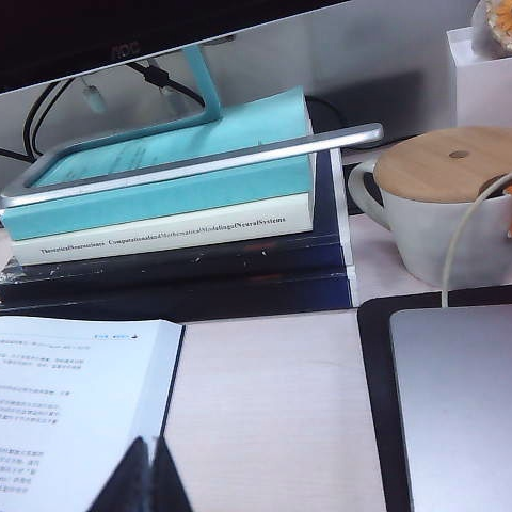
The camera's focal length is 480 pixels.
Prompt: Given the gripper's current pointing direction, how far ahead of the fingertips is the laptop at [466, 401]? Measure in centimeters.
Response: 9.9 cm

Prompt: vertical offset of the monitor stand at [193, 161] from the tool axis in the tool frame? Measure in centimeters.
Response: 5.5 cm down

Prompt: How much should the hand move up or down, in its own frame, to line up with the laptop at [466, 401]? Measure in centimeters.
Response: 9.6 cm down

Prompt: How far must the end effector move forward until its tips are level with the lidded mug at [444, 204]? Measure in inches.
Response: 8.0 in

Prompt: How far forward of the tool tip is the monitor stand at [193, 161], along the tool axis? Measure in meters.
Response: 0.300 m

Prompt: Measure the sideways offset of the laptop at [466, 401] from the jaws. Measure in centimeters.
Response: 13.2 cm right

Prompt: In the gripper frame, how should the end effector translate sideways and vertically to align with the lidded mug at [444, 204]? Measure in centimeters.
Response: 15.0 cm right / 4.4 cm down

